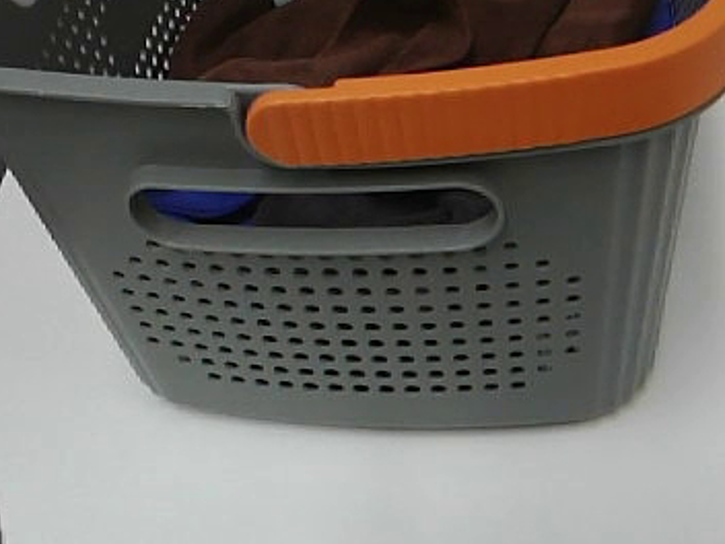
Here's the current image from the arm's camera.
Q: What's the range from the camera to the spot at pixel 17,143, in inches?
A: I'd estimate 13.0 in.
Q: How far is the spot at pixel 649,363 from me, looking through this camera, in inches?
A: About 16.2 in.
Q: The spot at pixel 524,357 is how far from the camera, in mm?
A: Looks like 379 mm.
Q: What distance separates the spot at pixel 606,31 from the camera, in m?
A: I'd estimate 0.464 m.
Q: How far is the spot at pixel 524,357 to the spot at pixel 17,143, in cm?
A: Close to 19.2 cm.
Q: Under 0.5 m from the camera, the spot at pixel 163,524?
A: yes
